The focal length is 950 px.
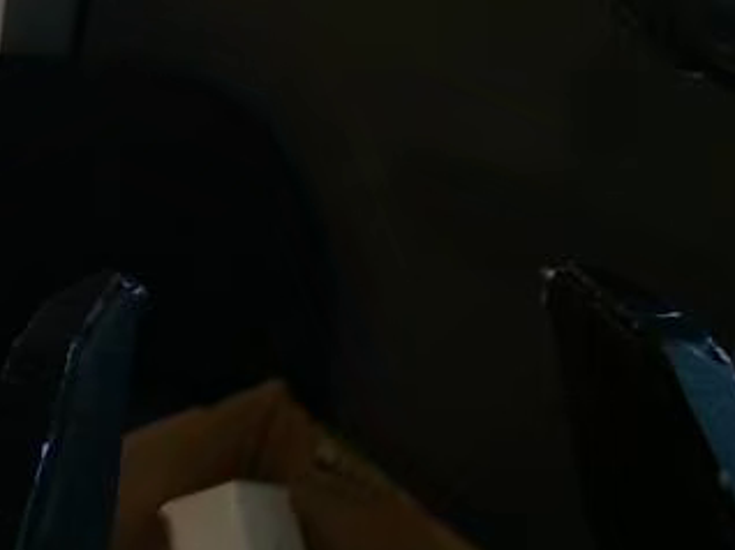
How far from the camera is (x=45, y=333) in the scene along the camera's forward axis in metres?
0.086

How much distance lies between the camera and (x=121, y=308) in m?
0.094

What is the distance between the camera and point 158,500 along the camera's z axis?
0.487 meters

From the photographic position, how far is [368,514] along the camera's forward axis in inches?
20.25

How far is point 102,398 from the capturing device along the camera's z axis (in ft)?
0.284

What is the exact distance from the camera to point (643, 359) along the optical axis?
0.286ft

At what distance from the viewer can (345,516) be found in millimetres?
520

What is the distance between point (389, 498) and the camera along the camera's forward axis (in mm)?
509

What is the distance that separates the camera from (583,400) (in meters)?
0.101
